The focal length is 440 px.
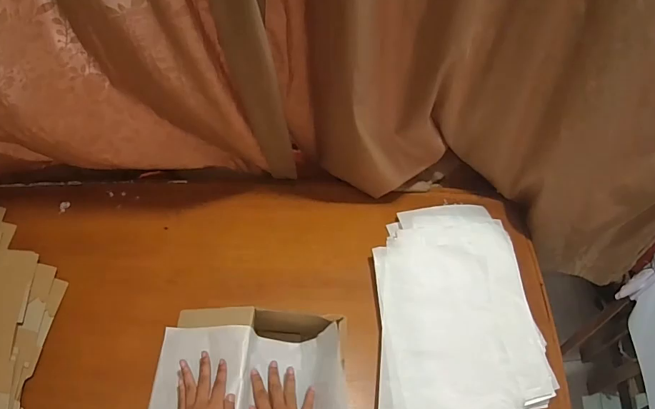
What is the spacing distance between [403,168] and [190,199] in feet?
1.435

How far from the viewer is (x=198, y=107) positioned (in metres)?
0.704

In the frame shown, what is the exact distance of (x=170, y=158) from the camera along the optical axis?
85.8 cm

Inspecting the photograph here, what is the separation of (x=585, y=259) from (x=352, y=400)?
0.728 m

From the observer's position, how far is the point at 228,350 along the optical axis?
23.86 inches

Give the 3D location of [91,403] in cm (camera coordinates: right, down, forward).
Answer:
(-38.4, 32.0, 59.1)

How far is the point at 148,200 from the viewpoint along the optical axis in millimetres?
856

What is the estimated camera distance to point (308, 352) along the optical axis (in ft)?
2.165

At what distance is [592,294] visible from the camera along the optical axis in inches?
66.89

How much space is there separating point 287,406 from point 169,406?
17.3cm

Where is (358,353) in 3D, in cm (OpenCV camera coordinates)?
(5.7, 25.2, 72.4)

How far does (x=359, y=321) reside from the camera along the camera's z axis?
29.80 inches

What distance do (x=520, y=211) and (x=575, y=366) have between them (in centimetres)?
102.4

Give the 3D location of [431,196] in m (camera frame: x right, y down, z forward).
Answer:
(0.234, -0.021, 0.972)

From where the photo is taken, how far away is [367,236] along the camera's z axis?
88.0 cm

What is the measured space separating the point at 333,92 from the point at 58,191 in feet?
2.075

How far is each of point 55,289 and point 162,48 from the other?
0.481 meters

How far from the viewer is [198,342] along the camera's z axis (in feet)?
2.037
